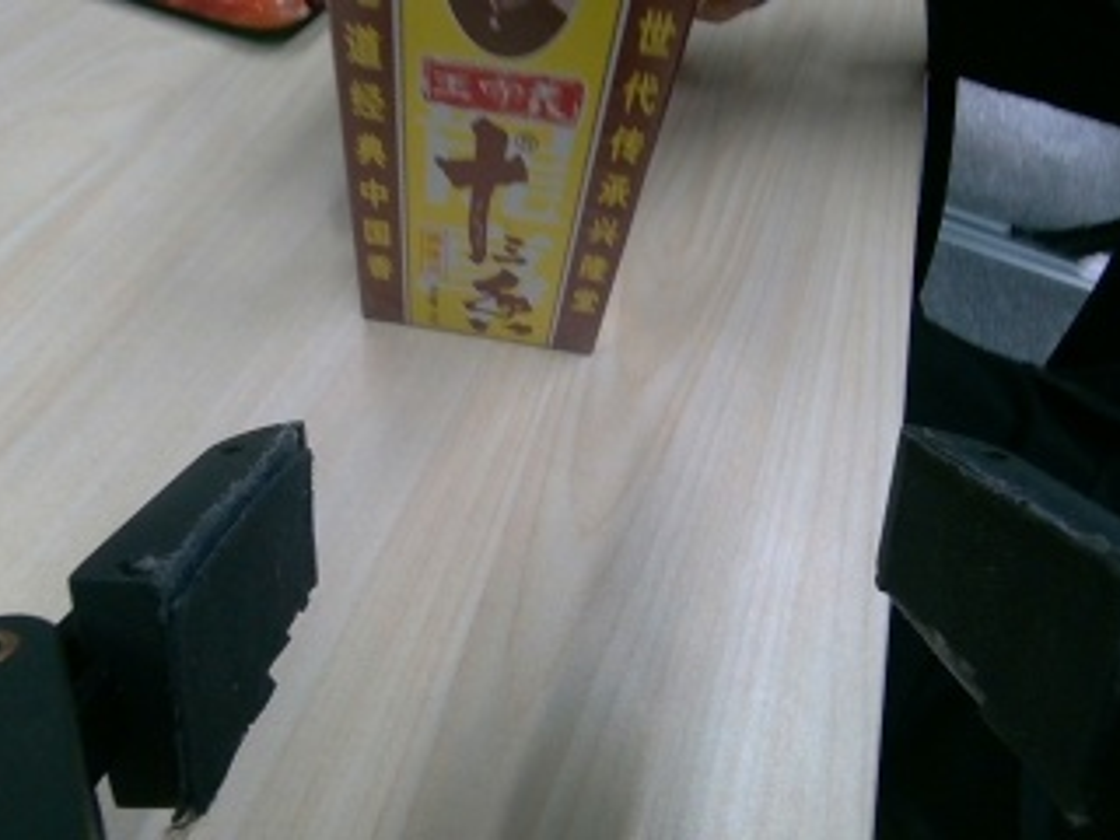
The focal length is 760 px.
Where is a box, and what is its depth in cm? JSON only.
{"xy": [502, 92], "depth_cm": 13.6}
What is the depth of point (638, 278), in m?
0.211
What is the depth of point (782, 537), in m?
0.173
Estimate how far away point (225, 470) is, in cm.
8.1
